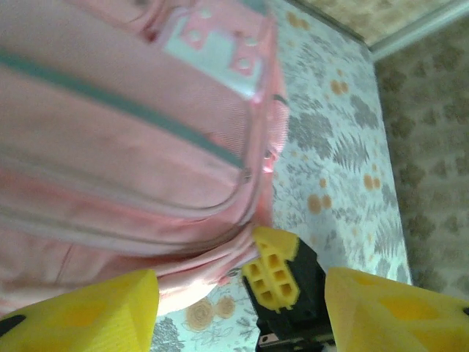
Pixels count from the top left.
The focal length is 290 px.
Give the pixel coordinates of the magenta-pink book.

not in the image

Where in the image do you see the pink backpack, and how far from the camera (in millimetres)?

<124, 132>, 205 mm

